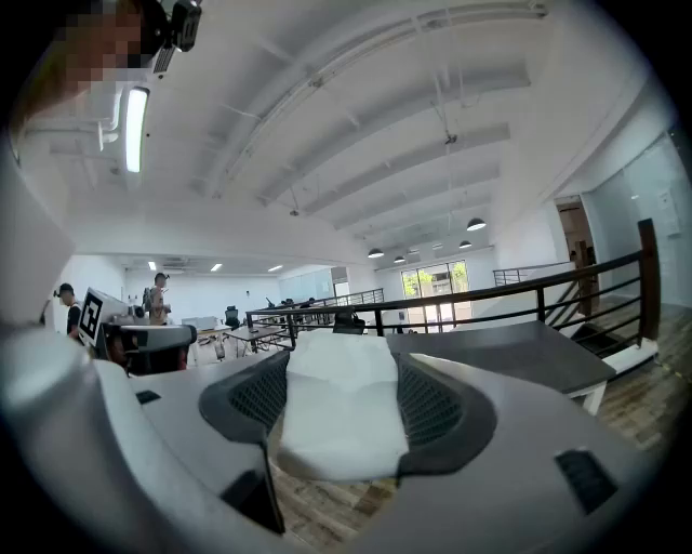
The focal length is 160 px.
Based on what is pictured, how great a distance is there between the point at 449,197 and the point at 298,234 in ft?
16.507

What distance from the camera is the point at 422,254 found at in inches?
280.37

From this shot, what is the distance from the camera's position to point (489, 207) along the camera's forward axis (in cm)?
472.6

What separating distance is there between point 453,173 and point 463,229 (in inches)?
154.62

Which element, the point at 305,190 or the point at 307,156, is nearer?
the point at 307,156

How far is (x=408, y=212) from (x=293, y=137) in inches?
184.80

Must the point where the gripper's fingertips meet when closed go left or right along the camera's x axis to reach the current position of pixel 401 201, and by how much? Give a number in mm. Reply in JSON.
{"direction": "right", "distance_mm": 1841}

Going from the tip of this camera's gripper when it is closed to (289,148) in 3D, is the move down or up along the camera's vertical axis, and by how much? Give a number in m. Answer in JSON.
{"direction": "up", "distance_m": 2.373}

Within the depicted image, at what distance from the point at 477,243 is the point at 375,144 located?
657.9cm

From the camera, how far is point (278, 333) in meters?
2.449

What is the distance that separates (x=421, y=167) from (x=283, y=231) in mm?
3949

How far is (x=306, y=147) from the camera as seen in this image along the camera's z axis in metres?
2.525

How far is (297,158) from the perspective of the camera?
2.753 m

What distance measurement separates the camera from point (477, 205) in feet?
14.867

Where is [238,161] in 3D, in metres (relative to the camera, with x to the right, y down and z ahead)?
(-1.781, -1.920, 2.128)

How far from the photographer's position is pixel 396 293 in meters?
7.652

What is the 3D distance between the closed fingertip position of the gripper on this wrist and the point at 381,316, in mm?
1539

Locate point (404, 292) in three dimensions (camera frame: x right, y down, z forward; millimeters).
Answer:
(2885, 806, 7465)

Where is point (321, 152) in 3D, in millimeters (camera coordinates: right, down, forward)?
(-427, -2344, 2642)

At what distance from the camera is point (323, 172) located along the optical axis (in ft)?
11.146

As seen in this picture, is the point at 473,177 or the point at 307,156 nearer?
the point at 307,156

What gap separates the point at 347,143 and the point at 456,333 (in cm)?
315.1

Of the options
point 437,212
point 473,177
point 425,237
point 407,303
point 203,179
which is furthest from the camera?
point 425,237

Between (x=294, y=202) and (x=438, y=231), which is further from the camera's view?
(x=438, y=231)

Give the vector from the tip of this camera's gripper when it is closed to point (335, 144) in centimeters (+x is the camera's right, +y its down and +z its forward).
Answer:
(-14.7, -242.0, 236.6)

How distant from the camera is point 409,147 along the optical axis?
2.781m

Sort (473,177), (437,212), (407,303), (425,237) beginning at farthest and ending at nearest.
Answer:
(425,237)
(437,212)
(473,177)
(407,303)
